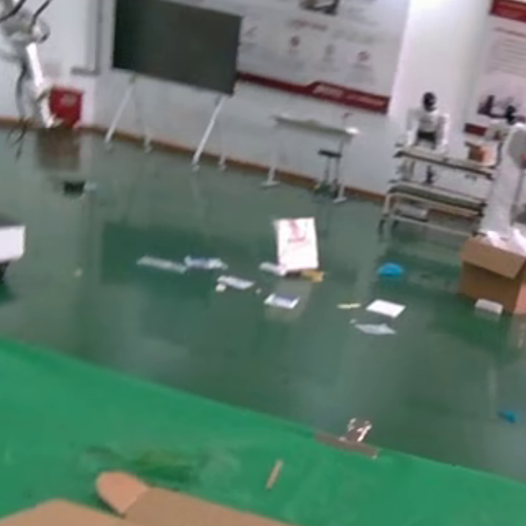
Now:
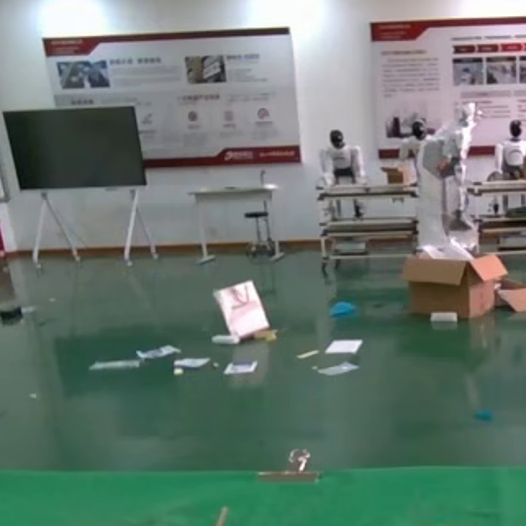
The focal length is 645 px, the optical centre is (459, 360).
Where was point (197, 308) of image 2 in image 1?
[249, 230]
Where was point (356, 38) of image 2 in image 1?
[475, 7]
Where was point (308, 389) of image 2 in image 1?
[340, 340]
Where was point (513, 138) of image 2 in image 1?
out of view
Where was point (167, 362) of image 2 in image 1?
[212, 276]
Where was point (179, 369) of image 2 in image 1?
[222, 286]
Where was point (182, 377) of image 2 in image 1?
[222, 294]
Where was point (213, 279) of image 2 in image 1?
[271, 205]
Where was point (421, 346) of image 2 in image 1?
[459, 328]
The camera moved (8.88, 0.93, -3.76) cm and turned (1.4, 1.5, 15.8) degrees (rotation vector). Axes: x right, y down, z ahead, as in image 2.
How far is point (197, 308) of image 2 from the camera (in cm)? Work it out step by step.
In image 1: (249, 230)
Lens distortion: small
With the camera's turn undone = (249, 230) rotated by (-1.4, -1.5, -15.8) degrees = (206, 310)
Shift in x = 206 - 197 = 9 px, too small to triangulate
Depth ≈ 511.3 cm
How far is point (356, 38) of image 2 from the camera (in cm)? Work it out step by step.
In image 1: (475, 7)
Lens distortion: small
With the camera's turn undone = (475, 7) rotated by (-1.4, -1.5, -15.8) degrees = (365, 38)
Shift in x = 365 - 356 = 9 px, too small to triangulate
Depth ≈ 641.6 cm
